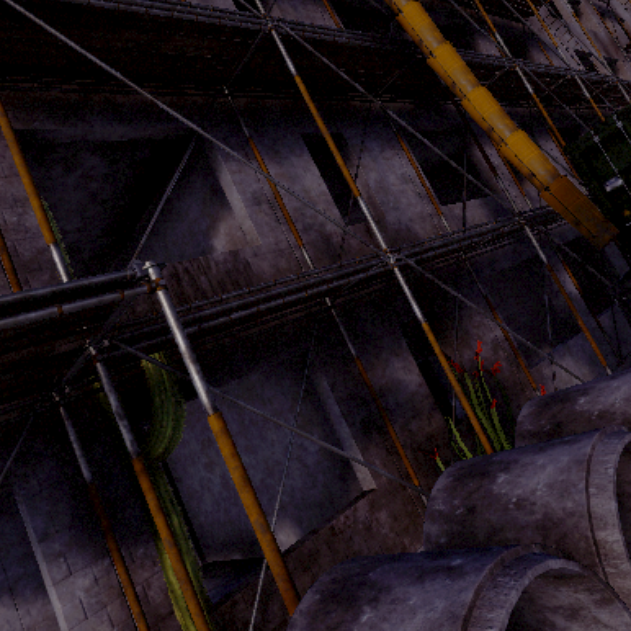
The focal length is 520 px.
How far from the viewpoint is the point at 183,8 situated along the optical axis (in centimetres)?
659

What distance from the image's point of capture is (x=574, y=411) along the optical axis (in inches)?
156

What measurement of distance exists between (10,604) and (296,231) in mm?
9886

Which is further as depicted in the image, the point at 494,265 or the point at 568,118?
the point at 568,118

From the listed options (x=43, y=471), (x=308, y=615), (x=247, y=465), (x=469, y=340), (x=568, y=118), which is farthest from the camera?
(x=568, y=118)

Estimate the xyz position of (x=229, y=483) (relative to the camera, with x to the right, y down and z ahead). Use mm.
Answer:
(-1831, 3587, 11823)

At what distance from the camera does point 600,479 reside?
2694 mm

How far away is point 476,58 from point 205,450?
35.9ft

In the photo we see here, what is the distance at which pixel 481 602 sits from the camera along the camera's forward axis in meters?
2.02

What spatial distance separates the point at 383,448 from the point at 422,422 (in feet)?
3.31

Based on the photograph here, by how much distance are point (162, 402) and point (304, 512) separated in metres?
4.98

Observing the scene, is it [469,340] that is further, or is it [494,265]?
[494,265]

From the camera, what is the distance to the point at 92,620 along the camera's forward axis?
5.33 m

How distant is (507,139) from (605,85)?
45.8ft

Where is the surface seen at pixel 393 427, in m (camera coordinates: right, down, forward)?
(1.18, 1.64, 7.94)

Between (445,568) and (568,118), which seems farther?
(568,118)

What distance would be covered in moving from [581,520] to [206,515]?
11.8 meters

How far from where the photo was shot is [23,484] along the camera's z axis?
540cm

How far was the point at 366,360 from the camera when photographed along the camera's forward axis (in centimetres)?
849

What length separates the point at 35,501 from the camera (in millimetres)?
5404

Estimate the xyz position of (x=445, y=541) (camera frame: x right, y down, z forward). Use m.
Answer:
(0.81, 1.38, 3.32)

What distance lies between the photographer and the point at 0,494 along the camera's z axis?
39.6 feet

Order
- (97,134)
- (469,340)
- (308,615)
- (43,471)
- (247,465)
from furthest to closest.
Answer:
1. (247,465)
2. (469,340)
3. (97,134)
4. (43,471)
5. (308,615)
